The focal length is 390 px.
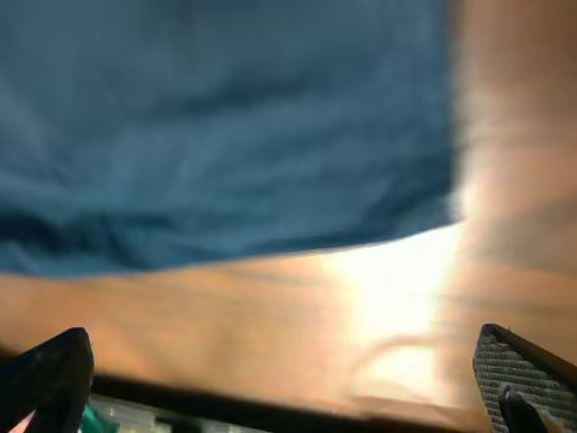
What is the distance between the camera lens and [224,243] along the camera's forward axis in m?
0.19

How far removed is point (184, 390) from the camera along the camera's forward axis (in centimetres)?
32.0

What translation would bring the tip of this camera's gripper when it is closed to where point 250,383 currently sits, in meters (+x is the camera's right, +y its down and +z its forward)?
(-0.025, 0.085, 0.183)

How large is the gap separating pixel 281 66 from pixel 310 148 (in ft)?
0.10

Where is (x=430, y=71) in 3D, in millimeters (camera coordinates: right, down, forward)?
(43, -43, 117)

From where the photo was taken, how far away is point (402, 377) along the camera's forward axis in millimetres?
223

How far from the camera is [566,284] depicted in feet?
0.50

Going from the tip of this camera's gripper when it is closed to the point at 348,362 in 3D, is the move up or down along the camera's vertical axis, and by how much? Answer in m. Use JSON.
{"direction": "down", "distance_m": 0.051}

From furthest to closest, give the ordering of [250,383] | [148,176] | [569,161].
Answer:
[250,383]
[148,176]
[569,161]

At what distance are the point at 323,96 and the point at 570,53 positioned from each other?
0.07m

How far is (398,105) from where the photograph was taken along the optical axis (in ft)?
0.41

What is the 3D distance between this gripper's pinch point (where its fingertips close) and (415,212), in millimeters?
83

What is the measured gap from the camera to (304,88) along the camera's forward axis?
0.13 meters

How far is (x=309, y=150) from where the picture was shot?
0.477 feet

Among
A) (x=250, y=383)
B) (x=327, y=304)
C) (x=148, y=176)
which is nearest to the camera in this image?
(x=148, y=176)

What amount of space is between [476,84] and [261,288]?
137 mm

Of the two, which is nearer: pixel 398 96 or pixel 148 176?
pixel 398 96

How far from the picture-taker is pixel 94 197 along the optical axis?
194mm

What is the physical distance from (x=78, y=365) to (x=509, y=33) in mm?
139

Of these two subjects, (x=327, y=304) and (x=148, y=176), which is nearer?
(x=148, y=176)

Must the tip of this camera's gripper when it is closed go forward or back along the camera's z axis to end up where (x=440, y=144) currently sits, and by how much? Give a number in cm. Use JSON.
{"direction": "forward", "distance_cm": 3.5}

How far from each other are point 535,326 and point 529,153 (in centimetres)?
8.7

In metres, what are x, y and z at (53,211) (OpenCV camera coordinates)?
(-0.130, -0.003, 0.211)

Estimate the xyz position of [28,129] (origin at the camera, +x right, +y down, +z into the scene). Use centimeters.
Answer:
(-12.1, -4.0, 17.6)

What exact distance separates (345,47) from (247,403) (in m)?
0.27

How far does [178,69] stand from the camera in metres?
0.14

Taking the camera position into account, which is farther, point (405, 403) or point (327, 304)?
point (405, 403)
